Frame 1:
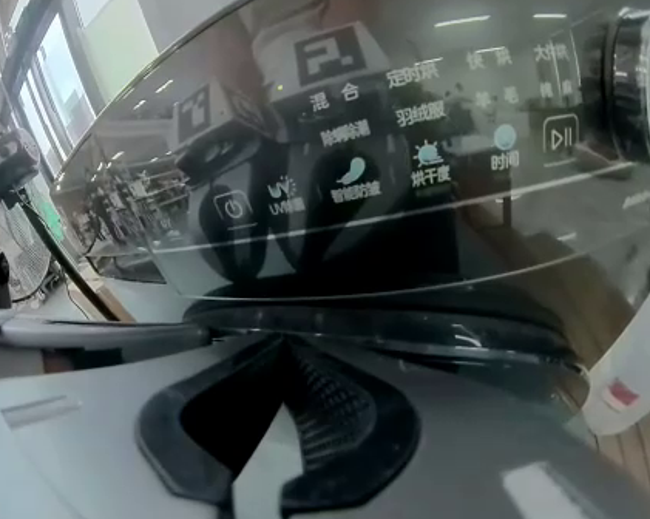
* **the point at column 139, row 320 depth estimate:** 27.0 centimetres
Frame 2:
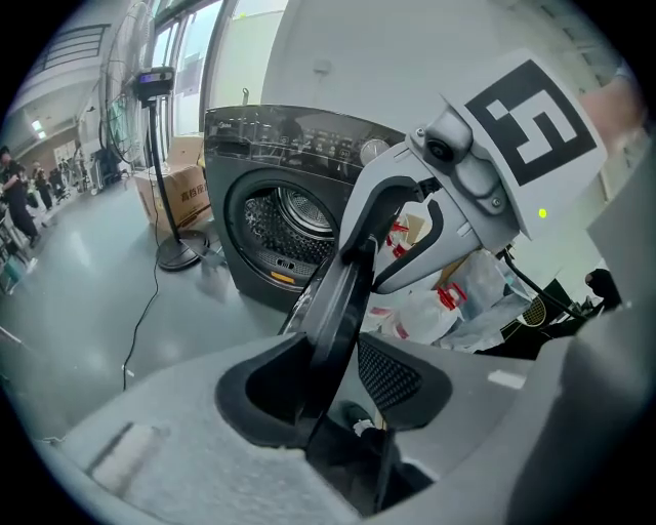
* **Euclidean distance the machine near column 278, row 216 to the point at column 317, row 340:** 60.7 centimetres
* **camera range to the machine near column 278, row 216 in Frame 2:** 61.9 centimetres
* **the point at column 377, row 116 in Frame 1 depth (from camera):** 6.6 centimetres
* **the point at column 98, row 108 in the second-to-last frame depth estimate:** 94.4 centimetres
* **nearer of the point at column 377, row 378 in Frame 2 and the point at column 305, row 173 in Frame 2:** the point at column 377, row 378 in Frame 2
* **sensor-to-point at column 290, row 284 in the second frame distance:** 62.9 centimetres
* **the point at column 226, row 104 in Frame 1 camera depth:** 6.9 centimetres
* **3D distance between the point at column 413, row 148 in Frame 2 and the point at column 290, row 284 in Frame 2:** 61.1 centimetres
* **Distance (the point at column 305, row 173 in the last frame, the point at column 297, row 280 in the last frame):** 41.0 centimetres
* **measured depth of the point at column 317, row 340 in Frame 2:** 10.0 centimetres
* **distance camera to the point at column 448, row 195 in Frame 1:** 7.9 centimetres
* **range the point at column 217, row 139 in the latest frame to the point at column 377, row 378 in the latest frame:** 56.9 centimetres
